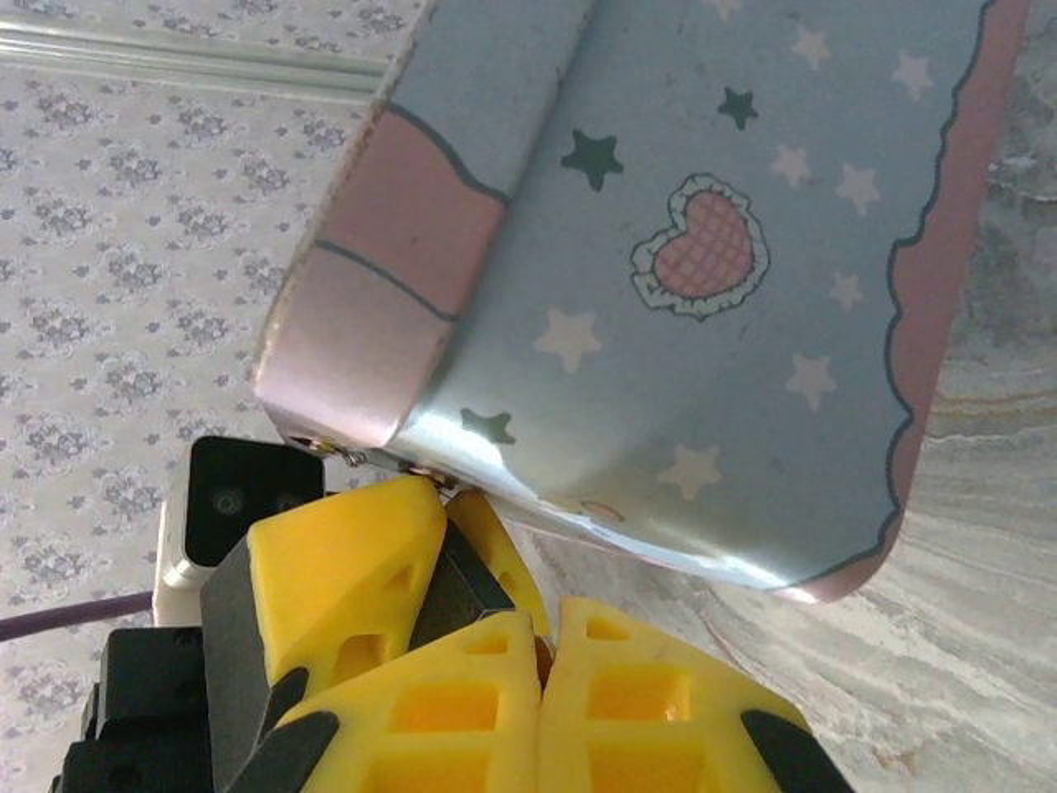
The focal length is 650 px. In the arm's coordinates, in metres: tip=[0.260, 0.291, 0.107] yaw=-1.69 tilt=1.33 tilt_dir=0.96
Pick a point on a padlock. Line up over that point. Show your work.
Padlock: pixel (433, 579)
Spot straight below the gripper: (994, 586)
Offset right in the picture ≈ -0.031 m
Offset up in the picture ≈ 0.002 m
Picture right, in the arm's axes = (cos(yaw), sin(yaw)) = (cos(-1.69), sin(-1.69)) = (-0.119, -0.993)
Picture up, in the arm's axes = (-sin(yaw), cos(yaw)) = (0.993, -0.119)
Move = offset right · picture right + offset up · picture up = -0.031 · (-0.119, -0.993) + 0.002 · (0.993, -0.119) = (0.006, 0.031) m
Target = tip + move = (0.260, 0.291) + (0.006, 0.031) = (0.266, 0.322) m
Length of the move = √(0.006² + 0.031²) = 0.032 m
Lined up already (within 0.02 m)? 0.032 ≥ 0.02, so no
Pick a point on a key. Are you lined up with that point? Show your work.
Key: pixel (540, 655)
Spot straight below the gripper: (994, 586)
Offset right in the picture ≈ 0.018 m (as if seen from straight overhead; perspective puts the point's pixel left of the landing spot)
Offset up in the picture ≈ 0.004 m
Picture right, in the arm's axes = (cos(yaw), sin(yaw)) = (cos(-1.69), sin(-1.69)) = (-0.119, -0.993)
Picture up, in the arm's axes = (-sin(yaw), cos(yaw)) = (0.993, -0.119)
Move = offset right · picture right + offset up · picture up = 0.018 · (-0.119, -0.993) + 0.004 · (0.993, -0.119) = (0.002, -0.018) m
Target = tip + move = (0.260, 0.291) + (0.002, -0.018) = (0.262, 0.273) m
Length of the move = √(0.002² + (-0.018)²) = 0.018 m
Lined up (within 0.02 m)? 0.018 < 0.02, so yes
